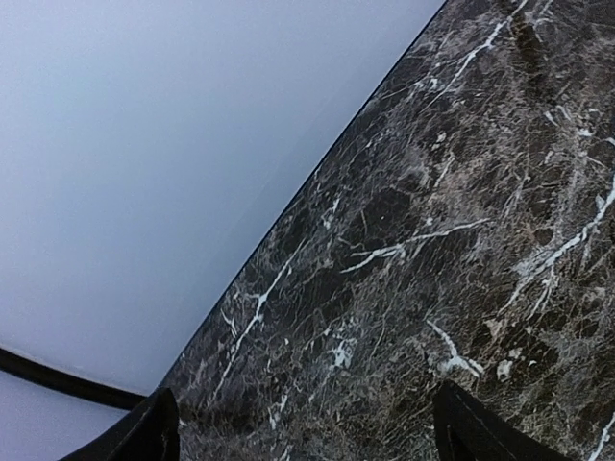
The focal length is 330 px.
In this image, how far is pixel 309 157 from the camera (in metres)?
0.514

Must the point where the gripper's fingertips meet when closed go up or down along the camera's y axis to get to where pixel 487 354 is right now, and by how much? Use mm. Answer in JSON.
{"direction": "down", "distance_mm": 41}

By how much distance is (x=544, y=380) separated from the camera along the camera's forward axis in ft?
0.567

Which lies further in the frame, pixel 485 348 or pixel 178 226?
pixel 178 226

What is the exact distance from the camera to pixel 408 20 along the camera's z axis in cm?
47.5

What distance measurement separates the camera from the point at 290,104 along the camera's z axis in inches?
18.36

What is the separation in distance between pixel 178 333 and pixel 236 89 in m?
0.426

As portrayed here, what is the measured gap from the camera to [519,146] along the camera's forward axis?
26.6 cm

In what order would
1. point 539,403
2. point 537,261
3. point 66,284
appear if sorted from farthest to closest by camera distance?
1. point 66,284
2. point 537,261
3. point 539,403

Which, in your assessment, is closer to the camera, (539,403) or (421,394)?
(539,403)

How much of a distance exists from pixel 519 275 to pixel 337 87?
0.386 metres

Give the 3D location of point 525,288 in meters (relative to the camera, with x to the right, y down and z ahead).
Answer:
(0.177, 0.045, 0.215)

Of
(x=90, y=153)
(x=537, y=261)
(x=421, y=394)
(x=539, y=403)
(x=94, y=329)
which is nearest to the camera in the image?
(x=539, y=403)

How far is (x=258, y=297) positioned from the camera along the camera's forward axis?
453 millimetres

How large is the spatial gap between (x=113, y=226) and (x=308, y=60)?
1.242 ft

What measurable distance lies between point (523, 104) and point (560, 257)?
178 millimetres

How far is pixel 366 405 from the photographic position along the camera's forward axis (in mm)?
267

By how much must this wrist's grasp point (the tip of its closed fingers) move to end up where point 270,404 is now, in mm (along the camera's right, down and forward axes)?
(-36, 147, 253)

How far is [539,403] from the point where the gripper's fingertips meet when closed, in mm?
194

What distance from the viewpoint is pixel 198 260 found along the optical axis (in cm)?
51.3

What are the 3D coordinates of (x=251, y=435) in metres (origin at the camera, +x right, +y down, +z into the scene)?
(-0.058, 0.245, 0.342)

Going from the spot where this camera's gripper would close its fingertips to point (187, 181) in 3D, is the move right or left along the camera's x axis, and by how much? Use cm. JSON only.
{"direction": "left", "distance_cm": 16.4}

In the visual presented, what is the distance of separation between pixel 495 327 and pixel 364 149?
0.293 m

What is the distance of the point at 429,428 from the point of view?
21.7cm

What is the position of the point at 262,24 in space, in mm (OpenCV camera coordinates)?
(-52, -291, 398)

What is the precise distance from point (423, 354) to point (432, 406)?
4.6 centimetres

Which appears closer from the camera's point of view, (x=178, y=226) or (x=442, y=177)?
(x=442, y=177)
